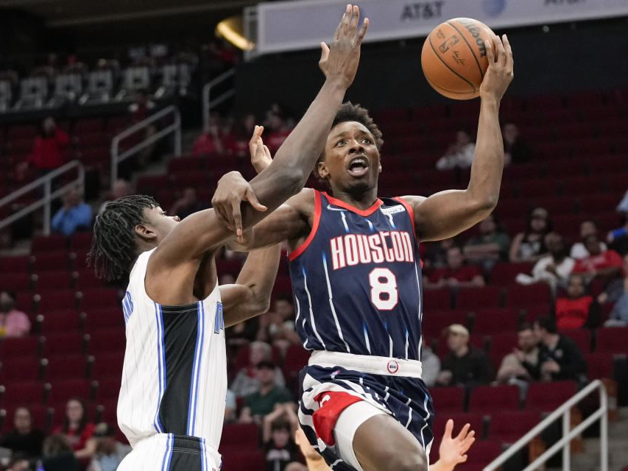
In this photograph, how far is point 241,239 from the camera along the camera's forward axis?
3608mm

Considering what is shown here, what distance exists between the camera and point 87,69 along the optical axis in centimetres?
2166

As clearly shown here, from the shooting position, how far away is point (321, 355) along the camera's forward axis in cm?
476

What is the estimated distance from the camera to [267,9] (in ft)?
57.8

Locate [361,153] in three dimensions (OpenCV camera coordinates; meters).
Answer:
(0.21, -0.36, 4.92)

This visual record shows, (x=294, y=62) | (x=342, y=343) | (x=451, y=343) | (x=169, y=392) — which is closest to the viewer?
(x=169, y=392)

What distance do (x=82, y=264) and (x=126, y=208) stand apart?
11485mm

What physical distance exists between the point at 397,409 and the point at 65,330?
996 cm

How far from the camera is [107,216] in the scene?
4266 millimetres

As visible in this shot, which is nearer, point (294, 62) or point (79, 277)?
point (79, 277)

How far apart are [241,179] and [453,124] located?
13080 mm

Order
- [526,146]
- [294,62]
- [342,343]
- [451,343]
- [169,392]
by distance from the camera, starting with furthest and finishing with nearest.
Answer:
[294,62]
[526,146]
[451,343]
[342,343]
[169,392]

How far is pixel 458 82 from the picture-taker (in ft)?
16.4

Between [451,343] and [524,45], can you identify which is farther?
[524,45]

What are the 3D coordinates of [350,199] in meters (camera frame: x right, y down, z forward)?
(0.16, -0.16, 4.99)

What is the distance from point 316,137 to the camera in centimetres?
376

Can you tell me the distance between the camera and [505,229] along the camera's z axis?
1309 cm

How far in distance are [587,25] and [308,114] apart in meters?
14.0

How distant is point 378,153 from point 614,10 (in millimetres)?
11987

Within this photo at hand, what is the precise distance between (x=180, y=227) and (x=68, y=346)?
10.1 metres

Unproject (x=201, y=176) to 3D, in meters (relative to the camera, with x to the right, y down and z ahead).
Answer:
(-1.64, -0.85, 16.49)

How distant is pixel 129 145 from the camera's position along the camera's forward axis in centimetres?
1916

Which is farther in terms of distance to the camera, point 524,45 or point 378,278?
point 524,45
